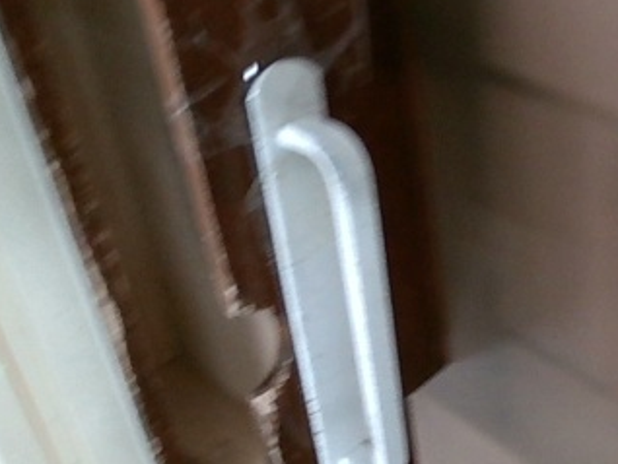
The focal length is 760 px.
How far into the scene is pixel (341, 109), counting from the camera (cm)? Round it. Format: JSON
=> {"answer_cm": 30}
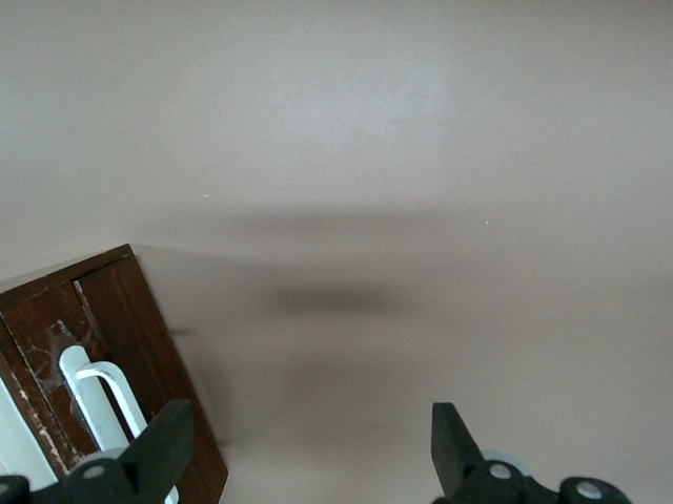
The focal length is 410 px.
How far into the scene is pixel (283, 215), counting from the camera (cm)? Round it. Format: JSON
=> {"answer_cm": 48}
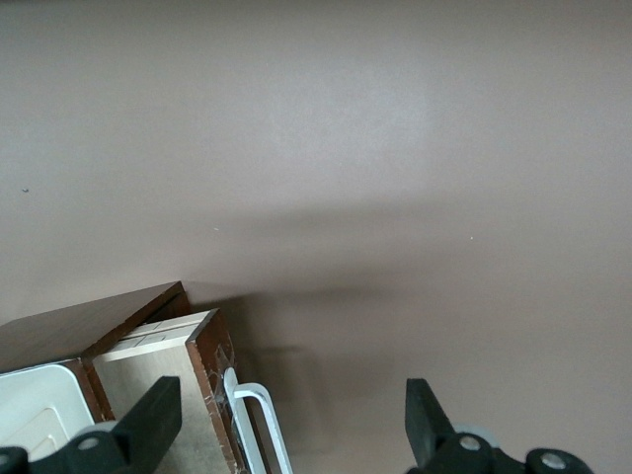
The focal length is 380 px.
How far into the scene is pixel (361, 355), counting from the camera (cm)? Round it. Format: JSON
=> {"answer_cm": 53}
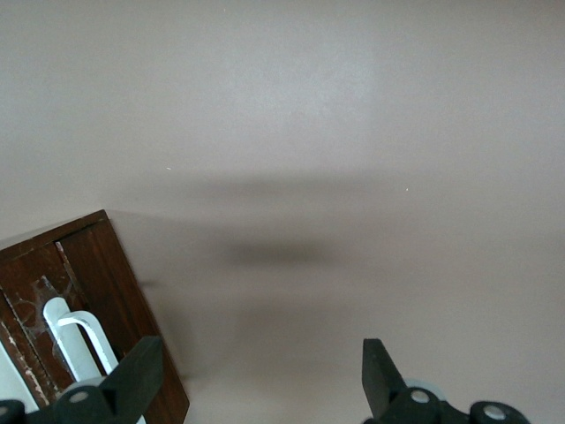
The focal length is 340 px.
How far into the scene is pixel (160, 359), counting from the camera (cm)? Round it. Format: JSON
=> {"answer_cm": 15}
